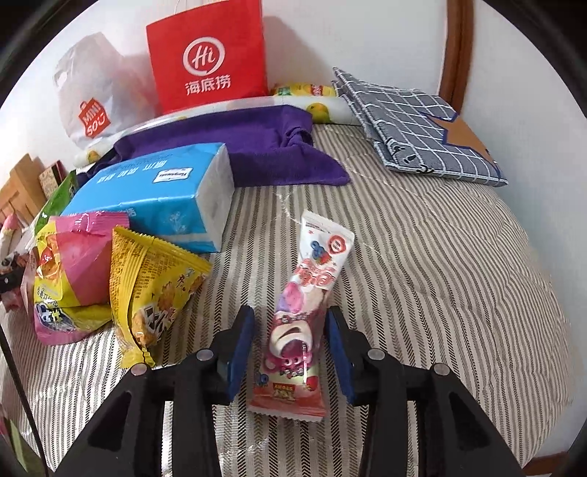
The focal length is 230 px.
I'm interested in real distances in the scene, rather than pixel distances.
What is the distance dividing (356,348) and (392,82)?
61.0 cm

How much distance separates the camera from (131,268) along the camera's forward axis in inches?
3.60

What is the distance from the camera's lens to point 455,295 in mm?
134

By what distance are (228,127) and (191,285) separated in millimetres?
309

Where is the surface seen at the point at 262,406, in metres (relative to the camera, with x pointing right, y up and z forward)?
(-0.013, -0.073, 0.090)

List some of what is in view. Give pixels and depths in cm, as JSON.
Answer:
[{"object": "long pink strawberry-bear snack packet", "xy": [299, 322], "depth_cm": 10.2}]

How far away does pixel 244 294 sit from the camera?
5.49 inches

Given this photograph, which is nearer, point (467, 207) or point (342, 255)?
point (342, 255)

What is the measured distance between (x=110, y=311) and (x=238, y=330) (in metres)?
0.102

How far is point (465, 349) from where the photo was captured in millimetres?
106

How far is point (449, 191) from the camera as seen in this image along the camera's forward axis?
0.737 feet

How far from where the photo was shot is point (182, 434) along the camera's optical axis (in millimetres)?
38

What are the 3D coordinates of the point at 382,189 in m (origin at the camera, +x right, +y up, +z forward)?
(0.098, 0.070, 0.218)

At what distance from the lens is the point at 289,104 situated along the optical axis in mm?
329

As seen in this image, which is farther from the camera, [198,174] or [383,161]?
[383,161]

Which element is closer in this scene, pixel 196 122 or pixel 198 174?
pixel 198 174

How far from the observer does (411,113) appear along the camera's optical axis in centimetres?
31.2

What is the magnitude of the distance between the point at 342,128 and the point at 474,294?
340mm
